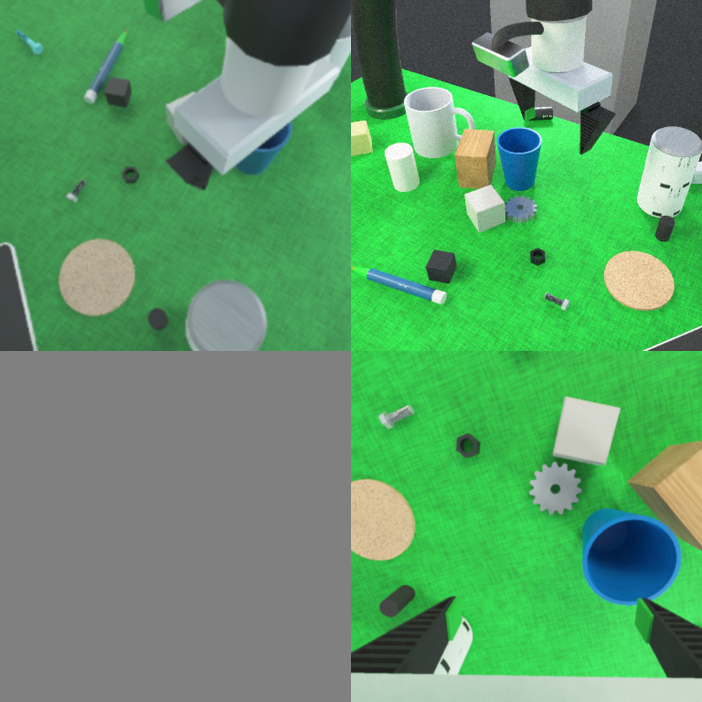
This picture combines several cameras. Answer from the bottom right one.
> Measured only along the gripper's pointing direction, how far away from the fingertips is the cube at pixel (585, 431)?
7.2 centimeters ahead.
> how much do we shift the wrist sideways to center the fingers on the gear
Best guess: 1.4 centimeters right.
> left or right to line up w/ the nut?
Left for the nut.
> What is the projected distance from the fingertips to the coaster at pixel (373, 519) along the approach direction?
11.8 centimeters more.
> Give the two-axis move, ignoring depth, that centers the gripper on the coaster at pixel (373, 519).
17.9 centimeters left and 2.7 centimeters up in the gripper's own frame.
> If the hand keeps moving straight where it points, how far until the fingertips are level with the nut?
11.2 centimeters more.
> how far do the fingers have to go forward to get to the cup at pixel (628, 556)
8.6 centimeters forward.
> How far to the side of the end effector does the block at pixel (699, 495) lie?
10.7 centimeters right, roughly.
